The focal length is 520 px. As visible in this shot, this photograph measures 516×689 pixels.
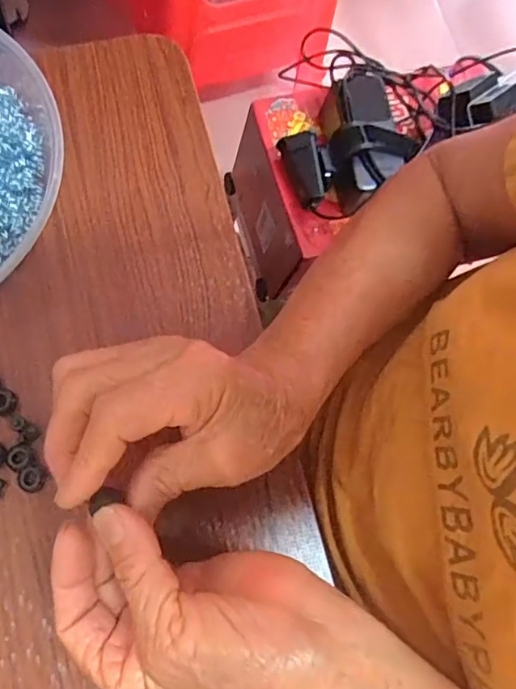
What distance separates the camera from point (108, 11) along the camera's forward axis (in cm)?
105.1

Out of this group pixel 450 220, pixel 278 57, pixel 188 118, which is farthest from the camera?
pixel 278 57

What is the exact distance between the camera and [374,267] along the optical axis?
0.31 metres

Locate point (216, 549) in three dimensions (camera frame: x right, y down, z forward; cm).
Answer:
(-2.8, 11.5, 29.3)

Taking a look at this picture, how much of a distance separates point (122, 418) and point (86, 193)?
0.668 ft

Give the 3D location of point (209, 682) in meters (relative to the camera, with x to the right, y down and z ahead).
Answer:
(-0.020, 0.121, 0.186)

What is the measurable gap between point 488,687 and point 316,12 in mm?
979

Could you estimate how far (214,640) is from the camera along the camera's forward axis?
0.19 m

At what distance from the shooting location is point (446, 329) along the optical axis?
0.28 metres

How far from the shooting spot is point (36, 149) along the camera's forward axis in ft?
1.03

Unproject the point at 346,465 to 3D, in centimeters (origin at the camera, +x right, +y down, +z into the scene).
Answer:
(4.8, 7.5, 33.7)

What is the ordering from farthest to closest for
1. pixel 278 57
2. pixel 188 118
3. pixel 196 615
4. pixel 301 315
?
pixel 278 57 → pixel 188 118 → pixel 301 315 → pixel 196 615

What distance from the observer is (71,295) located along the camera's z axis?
0.31m

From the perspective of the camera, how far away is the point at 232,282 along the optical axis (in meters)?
0.34

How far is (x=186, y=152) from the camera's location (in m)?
0.36

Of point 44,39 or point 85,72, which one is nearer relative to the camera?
point 85,72

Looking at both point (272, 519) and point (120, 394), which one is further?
point (272, 519)

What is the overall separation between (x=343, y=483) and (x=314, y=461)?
0.03 meters

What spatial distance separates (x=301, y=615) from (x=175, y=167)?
278mm

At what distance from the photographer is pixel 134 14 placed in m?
0.95

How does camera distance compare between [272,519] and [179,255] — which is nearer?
[272,519]

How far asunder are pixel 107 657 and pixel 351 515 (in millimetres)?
172

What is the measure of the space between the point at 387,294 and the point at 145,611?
20.9cm
